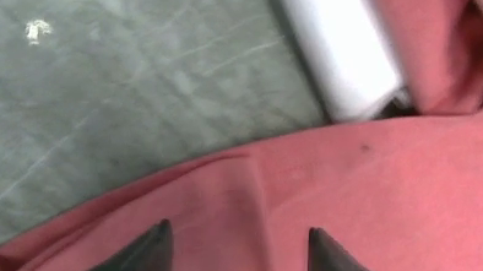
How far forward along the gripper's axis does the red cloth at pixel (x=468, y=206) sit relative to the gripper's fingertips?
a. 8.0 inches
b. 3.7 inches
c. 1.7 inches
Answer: b
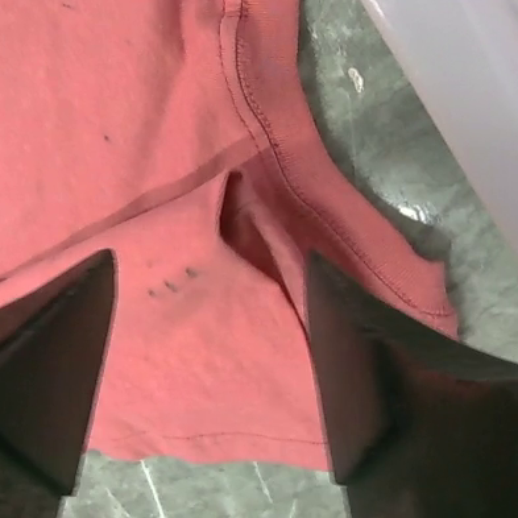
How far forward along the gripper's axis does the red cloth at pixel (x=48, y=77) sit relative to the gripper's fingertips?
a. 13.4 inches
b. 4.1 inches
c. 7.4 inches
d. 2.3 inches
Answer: b
